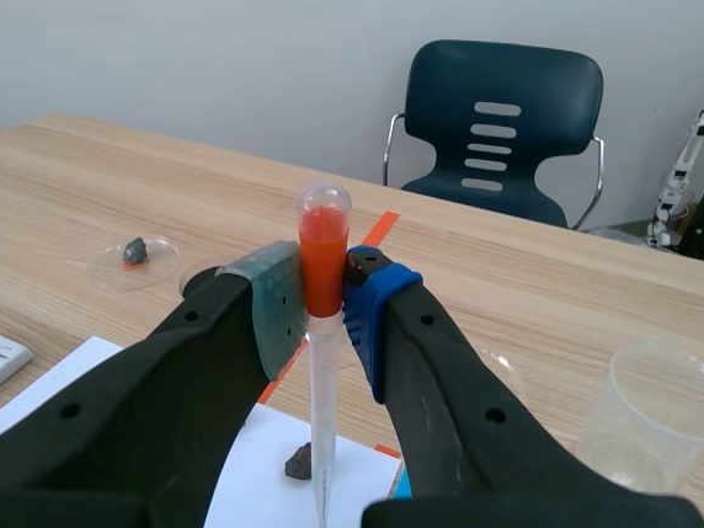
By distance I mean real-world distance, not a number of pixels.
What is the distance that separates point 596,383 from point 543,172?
1.16m

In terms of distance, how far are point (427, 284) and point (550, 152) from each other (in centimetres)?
80.2

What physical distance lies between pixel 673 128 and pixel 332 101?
1138 millimetres

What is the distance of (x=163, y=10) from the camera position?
1011 mm

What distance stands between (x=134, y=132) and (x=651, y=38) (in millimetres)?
1371

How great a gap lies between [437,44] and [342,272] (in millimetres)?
1112

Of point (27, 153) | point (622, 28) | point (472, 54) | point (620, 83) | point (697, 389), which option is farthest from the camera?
point (620, 83)

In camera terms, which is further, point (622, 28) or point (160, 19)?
point (622, 28)

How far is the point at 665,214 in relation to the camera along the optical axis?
1.62 m

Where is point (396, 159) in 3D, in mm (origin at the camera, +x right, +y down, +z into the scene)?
(128, -297, 1356)

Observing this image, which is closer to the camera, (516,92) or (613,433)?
(613,433)

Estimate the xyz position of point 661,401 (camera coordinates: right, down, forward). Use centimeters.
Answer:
(21.6, 9.6, 32.7)

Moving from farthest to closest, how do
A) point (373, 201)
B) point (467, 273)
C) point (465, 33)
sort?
point (465, 33), point (373, 201), point (467, 273)

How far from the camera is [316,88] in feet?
3.88

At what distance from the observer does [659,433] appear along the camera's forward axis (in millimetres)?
275

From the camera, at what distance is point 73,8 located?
0.98 m

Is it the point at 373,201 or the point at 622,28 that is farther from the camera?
the point at 622,28

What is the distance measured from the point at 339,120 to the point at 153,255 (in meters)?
0.81

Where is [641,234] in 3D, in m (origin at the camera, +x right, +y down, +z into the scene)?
(1.088, -0.111, 1.751)

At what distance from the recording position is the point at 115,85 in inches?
42.55

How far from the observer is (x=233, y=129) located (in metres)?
1.21

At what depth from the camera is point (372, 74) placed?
3.906 ft

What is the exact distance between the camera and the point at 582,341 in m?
0.46
